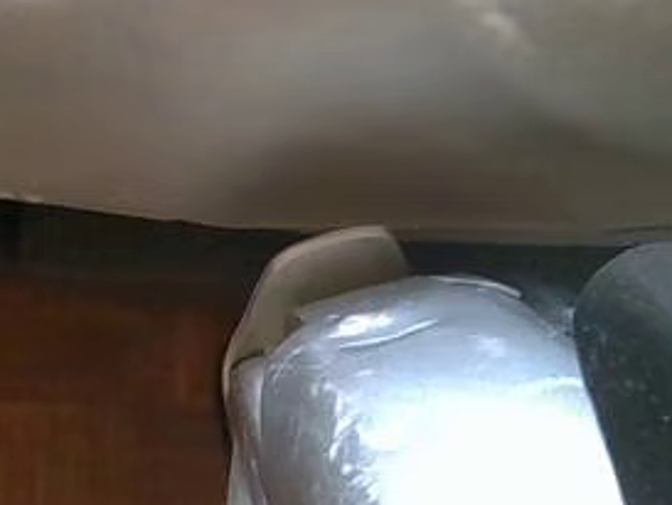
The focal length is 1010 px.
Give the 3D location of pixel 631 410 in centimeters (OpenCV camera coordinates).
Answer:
(2.7, 1.5, 9.7)

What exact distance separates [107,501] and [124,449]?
0.115 feet

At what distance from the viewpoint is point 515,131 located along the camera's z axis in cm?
22.9

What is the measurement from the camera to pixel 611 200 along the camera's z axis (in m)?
0.273

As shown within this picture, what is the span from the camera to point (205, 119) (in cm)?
22.3

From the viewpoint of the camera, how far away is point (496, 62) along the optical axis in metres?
0.207

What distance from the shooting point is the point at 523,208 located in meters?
0.277

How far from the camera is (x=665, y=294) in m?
0.095

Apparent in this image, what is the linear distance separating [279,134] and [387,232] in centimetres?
6.9

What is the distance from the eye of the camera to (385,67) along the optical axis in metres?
0.207

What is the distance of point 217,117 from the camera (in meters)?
0.222

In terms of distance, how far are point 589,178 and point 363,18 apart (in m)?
0.086

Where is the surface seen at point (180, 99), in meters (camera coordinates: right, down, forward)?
(-0.034, -0.033, 0.216)

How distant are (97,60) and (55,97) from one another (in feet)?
0.051

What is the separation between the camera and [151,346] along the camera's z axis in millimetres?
631

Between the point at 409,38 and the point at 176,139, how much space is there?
0.203ft

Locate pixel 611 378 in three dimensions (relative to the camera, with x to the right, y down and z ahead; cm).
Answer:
(2.6, 1.2, 10.1)
